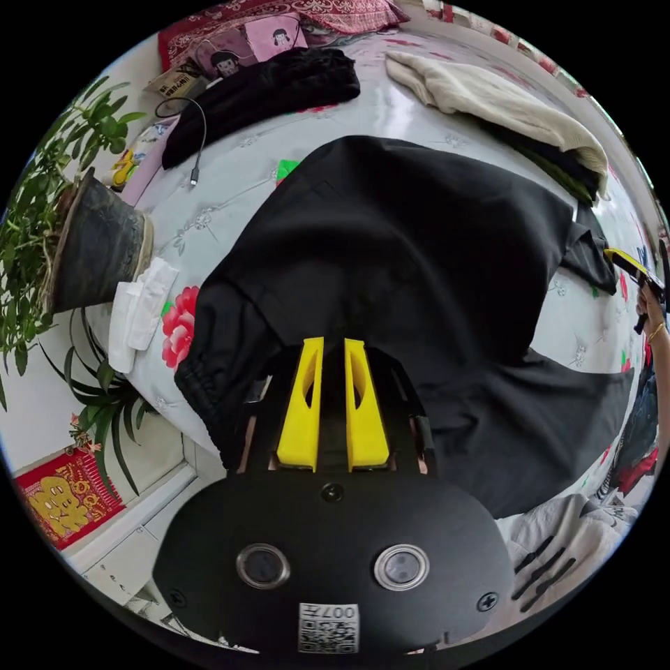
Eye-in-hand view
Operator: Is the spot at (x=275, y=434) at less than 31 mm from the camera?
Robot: No
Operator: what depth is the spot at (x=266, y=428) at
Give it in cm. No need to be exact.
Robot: About 7 cm from the camera.
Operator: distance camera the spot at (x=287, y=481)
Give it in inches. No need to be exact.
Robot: Somewhere near 2 in.
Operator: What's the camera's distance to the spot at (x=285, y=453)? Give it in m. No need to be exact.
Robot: 0.06 m from the camera.
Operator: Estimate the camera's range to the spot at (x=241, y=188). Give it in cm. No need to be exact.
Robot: About 17 cm.
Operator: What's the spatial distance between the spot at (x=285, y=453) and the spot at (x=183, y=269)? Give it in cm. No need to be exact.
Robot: approx 25 cm
